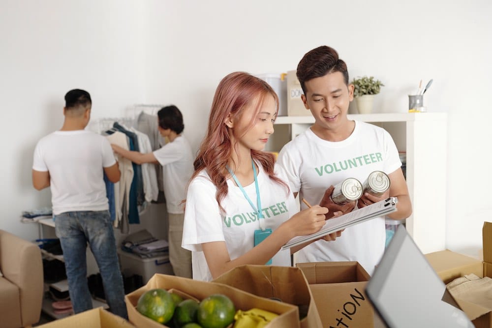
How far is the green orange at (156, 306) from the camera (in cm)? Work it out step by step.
Edges: (139, 297), (173, 314)
Actual size: about 7.0 cm
Apparent size = sqrt((173 - 139)^2 + (314 - 297)^2) = 38 px
Focal length: about 450 px
Distance from the camera = focal length * actual size / apparent size = 450 * 7.0 / 38 = 82.9 cm
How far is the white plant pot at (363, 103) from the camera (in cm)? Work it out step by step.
Edges: (355, 98), (374, 98)
Actual size: about 11.6 cm
Apparent size = 374 - 355 = 19 px
Distance from the camera = focal length * actual size / apparent size = 450 * 11.6 / 19 = 274.7 cm
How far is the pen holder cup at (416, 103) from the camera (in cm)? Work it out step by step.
Edges: (416, 94), (416, 110)
Actual size: about 9.0 cm
Apparent size = 110 - 94 = 16 px
Distance from the camera = focal length * actual size / apparent size = 450 * 9.0 / 16 = 253.1 cm
